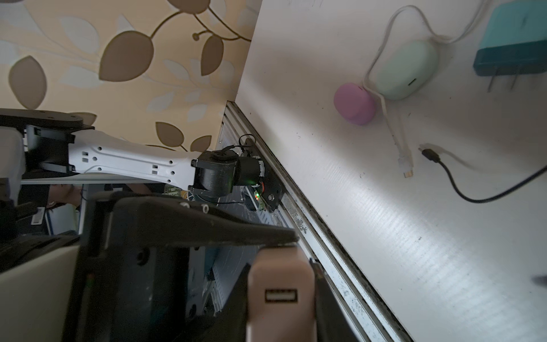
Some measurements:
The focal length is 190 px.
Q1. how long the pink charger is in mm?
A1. 58

